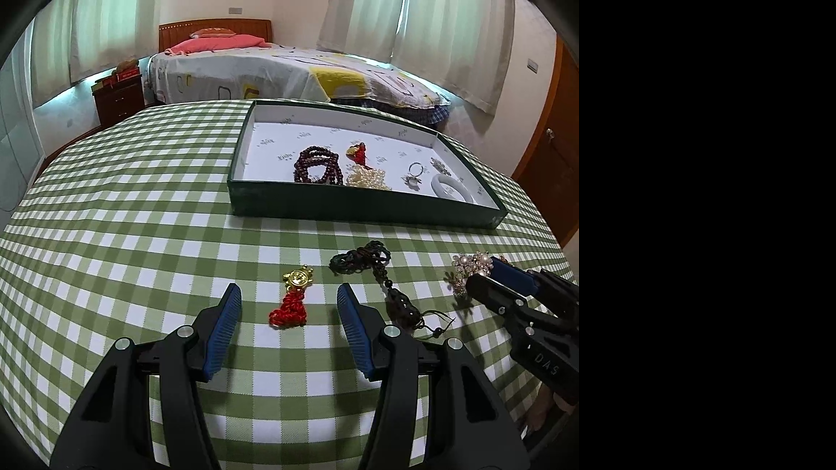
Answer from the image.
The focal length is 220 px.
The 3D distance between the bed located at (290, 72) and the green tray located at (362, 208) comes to 481 mm.
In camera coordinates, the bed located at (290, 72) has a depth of 455 mm.
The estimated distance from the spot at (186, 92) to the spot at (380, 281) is 1264 mm.
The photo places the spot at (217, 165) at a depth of 221 mm.
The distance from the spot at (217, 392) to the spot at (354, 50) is 2137 mm.
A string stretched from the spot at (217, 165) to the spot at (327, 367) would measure 211 mm.
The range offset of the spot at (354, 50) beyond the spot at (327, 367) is 1246 mm.
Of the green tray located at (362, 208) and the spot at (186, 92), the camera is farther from the spot at (186, 92).
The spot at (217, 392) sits 91 mm from the camera.
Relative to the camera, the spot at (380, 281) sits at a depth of 147 mm.
